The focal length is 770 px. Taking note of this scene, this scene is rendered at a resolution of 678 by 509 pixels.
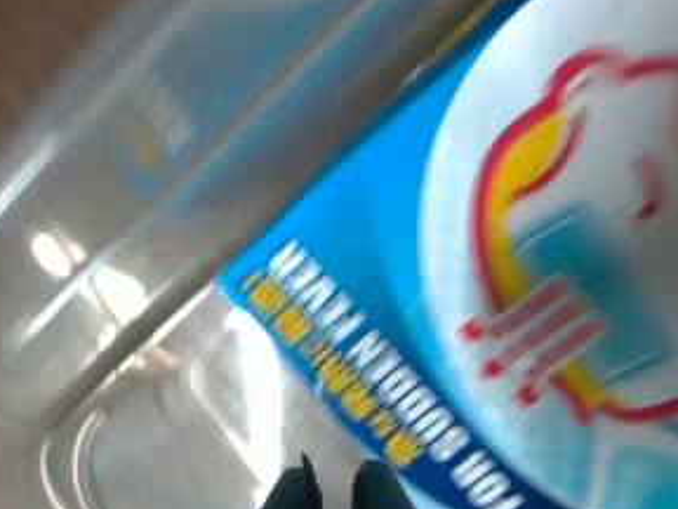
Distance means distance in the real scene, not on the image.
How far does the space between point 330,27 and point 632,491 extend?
4.24 inches

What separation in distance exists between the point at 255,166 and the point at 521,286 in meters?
0.071

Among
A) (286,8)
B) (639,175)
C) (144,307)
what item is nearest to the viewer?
(639,175)

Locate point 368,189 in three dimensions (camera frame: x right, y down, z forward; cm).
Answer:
(0.5, -1.1, 13.0)

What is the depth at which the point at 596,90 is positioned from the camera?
11.9cm

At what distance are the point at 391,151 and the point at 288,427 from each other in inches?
3.19

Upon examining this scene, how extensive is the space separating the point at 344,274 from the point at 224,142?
0.055 meters

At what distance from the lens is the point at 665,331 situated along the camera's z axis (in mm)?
124

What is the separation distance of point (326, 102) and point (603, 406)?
8.4 cm

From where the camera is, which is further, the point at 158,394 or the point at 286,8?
the point at 158,394

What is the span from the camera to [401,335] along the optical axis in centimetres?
13.3

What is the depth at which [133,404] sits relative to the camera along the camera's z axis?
0.622 ft

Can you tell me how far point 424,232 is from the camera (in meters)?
0.129

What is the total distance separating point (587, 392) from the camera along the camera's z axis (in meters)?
0.129

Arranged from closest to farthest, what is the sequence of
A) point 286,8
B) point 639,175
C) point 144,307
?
point 639,175 < point 286,8 < point 144,307

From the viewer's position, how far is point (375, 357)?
13.5 centimetres

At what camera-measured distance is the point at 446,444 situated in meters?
0.135

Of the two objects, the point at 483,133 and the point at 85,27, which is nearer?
the point at 483,133

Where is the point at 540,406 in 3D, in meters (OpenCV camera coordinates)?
(0.034, 0.026, 0.131)

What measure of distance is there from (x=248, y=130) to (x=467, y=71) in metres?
0.063

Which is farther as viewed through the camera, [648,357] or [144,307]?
[144,307]

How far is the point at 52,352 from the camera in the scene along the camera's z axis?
0.632 feet

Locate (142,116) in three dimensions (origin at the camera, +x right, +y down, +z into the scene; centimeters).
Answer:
(-4.5, -3.2, 17.6)
